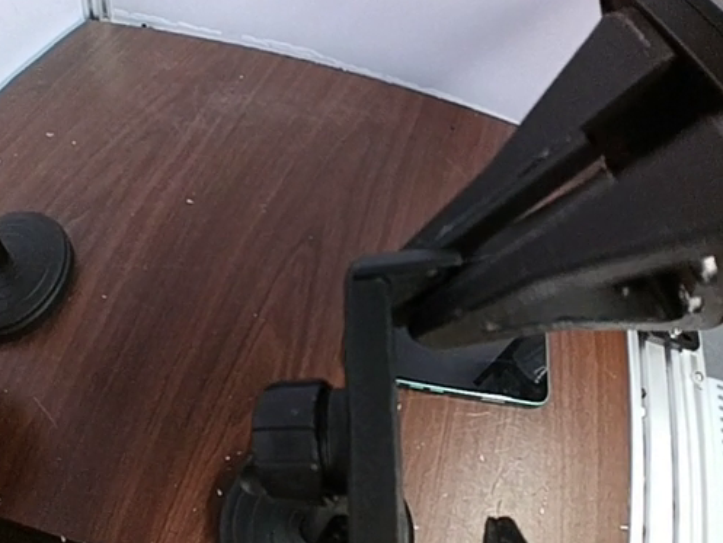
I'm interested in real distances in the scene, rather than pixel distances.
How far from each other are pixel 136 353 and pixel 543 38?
0.51 metres

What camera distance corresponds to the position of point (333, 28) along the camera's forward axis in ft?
1.83

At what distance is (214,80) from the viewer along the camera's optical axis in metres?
0.49

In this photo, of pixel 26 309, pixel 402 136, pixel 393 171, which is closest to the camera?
pixel 26 309

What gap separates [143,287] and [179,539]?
0.578 feet

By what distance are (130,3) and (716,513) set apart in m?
0.90

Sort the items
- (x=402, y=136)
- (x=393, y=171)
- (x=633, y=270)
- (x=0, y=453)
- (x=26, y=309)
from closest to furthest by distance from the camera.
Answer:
(x=633, y=270), (x=0, y=453), (x=26, y=309), (x=393, y=171), (x=402, y=136)

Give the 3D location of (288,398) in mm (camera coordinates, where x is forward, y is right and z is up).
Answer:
(90, -14, -24)

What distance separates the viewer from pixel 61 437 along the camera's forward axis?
0.859ft

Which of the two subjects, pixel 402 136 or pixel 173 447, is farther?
pixel 402 136

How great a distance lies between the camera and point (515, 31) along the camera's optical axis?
19.43 inches

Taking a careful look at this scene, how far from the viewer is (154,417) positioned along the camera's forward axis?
282mm

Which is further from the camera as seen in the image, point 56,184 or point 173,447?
point 56,184

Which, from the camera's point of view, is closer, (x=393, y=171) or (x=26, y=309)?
(x=26, y=309)

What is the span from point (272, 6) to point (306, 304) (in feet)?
1.38

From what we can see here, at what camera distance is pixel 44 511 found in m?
0.23

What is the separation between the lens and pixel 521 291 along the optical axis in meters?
0.09

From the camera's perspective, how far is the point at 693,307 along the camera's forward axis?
0.300ft

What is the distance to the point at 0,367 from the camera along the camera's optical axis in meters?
0.28

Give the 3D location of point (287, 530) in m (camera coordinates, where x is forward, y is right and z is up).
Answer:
(0.244, -0.044, -0.142)

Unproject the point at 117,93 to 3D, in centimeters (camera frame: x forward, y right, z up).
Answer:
(45.6, -26.2, 18.7)

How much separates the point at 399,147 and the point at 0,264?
1.194ft

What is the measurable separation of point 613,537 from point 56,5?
829mm
